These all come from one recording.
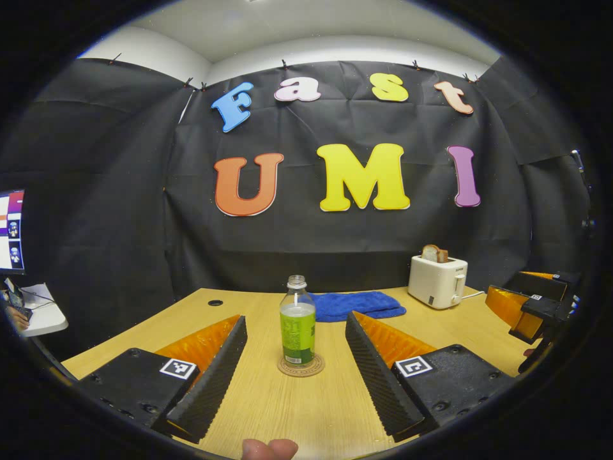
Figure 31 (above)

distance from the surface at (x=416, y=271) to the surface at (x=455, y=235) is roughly 287 millimeters
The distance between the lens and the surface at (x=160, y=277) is 700 millimeters.
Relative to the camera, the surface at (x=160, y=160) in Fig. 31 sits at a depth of 761 millimeters.
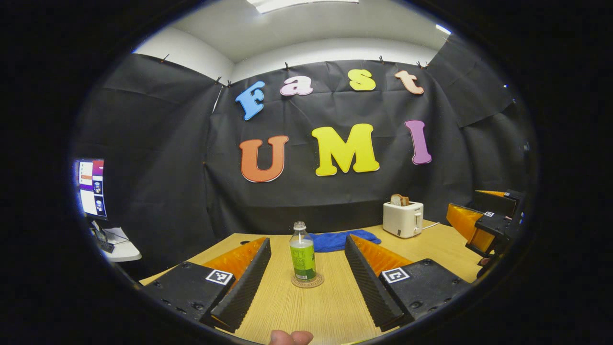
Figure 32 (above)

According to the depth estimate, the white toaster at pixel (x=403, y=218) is 499 millimeters from the camera.
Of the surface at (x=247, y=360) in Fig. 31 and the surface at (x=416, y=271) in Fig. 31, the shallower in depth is the surface at (x=247, y=360) in Fig. 31.
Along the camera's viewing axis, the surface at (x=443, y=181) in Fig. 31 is 676 millimeters out.
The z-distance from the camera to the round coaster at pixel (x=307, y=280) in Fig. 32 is 309 millimeters.
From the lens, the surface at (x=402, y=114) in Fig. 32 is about 751 millimeters away.
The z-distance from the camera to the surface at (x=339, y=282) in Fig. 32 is 304 millimeters.
